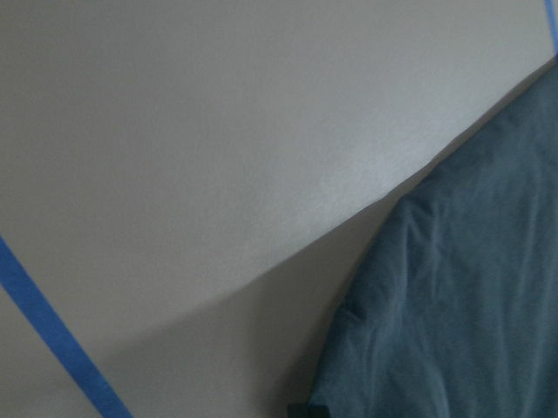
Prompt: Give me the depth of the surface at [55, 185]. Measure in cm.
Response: Roughly 17.2 centimeters

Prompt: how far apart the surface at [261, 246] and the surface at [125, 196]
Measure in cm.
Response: Roughly 7.2 centimeters

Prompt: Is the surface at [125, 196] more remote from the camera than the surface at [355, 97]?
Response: No

